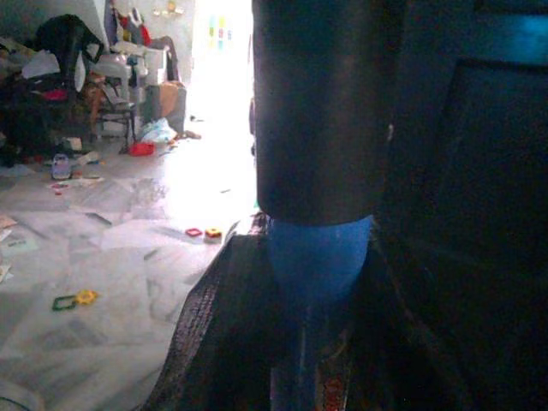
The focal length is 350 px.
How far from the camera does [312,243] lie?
0.062 meters

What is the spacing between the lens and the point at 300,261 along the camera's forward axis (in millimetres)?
64

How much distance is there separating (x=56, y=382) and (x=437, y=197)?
108.3cm

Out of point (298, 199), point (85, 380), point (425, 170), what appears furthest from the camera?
point (85, 380)

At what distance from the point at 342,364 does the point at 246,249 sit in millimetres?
33

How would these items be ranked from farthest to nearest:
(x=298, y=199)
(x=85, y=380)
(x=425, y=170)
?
(x=85, y=380) → (x=425, y=170) → (x=298, y=199)

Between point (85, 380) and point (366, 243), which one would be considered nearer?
point (366, 243)

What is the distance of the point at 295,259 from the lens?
0.211 ft

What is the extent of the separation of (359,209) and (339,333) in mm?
27

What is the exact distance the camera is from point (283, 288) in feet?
0.224

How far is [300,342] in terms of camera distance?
7.2cm

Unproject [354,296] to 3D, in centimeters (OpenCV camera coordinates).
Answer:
(1.6, 1.9, 6.8)

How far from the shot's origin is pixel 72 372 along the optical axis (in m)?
0.992

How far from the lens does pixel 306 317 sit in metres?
0.069

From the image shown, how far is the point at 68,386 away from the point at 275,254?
1161 mm

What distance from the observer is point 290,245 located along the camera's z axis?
6.4cm

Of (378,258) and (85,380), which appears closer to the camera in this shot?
(378,258)

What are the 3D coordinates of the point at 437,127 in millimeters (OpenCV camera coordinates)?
(299, -136, 641)

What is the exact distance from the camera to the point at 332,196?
5.9cm

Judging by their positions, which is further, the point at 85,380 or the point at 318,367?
the point at 85,380

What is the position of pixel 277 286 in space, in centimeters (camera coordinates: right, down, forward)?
(0.1, 1.7, 6.9)

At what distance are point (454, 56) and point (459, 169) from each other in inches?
7.74

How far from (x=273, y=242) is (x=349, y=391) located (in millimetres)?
38
